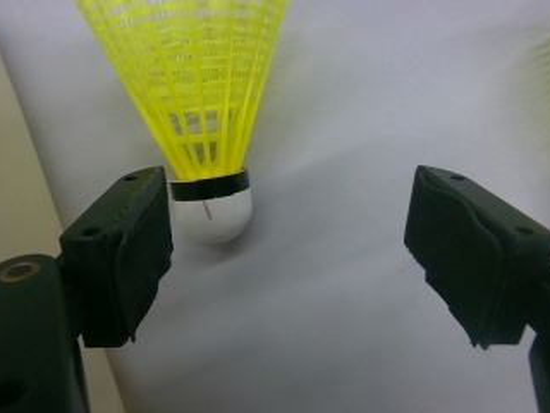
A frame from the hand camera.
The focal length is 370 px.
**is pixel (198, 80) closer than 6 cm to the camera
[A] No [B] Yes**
[A]

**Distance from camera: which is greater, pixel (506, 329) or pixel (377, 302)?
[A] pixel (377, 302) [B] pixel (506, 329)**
[A]

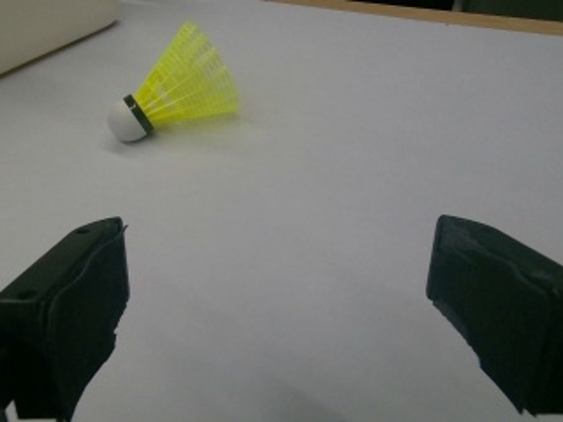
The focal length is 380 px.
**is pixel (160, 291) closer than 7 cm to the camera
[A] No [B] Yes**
[A]

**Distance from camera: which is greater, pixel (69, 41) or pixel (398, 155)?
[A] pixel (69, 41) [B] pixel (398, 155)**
[A]

